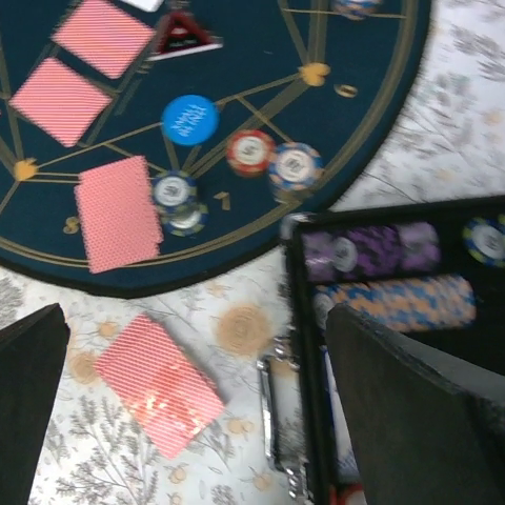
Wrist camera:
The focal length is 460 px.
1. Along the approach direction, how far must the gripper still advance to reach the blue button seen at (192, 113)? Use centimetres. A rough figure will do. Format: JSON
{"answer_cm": 29}
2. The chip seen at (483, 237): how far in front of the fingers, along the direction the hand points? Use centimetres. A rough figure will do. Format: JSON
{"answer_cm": 15}
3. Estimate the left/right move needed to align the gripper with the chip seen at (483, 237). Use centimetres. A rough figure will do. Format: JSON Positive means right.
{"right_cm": 22}
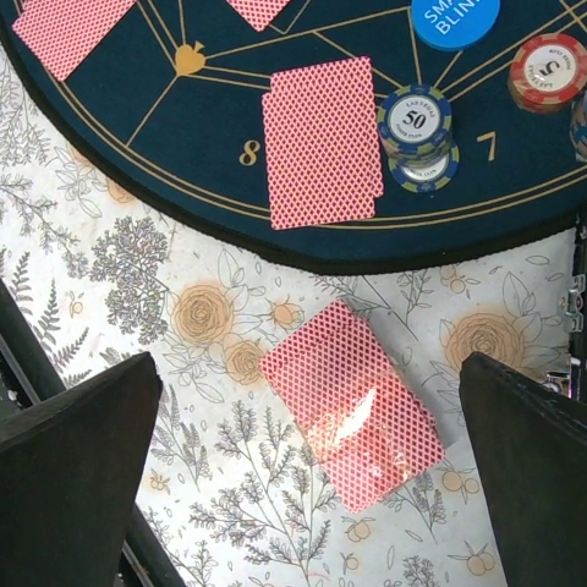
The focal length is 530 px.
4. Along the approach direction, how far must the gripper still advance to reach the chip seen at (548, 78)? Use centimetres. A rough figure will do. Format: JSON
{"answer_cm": 19}
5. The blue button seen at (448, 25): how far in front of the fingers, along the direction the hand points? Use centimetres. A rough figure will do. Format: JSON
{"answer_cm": 24}
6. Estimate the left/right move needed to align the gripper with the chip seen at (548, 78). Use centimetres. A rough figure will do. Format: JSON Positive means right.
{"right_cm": 13}
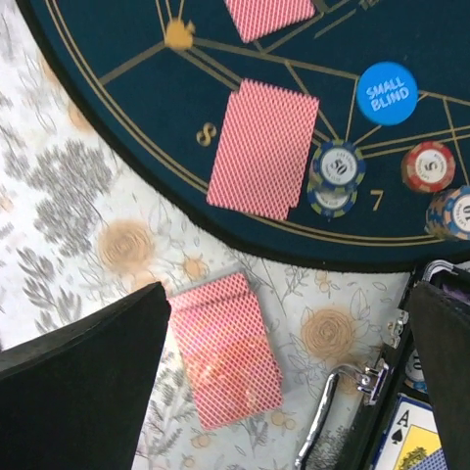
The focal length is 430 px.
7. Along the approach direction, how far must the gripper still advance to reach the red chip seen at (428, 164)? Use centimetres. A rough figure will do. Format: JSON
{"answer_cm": 18}
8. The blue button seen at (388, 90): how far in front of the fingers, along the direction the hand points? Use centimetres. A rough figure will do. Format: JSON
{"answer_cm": 23}
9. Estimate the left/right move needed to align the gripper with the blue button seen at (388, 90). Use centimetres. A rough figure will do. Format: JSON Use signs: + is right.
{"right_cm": 8}
